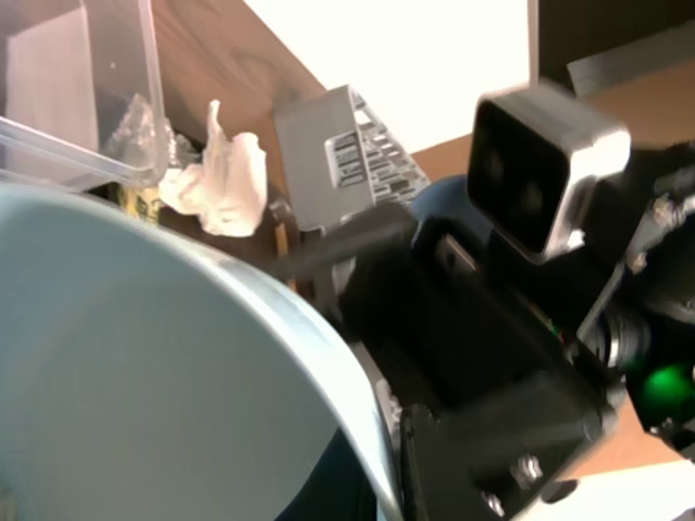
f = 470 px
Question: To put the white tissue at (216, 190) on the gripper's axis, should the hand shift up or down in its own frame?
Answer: down

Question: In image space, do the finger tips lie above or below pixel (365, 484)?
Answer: above

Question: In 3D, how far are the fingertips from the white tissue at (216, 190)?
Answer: 32.5 cm

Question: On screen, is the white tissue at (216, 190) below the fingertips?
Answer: no

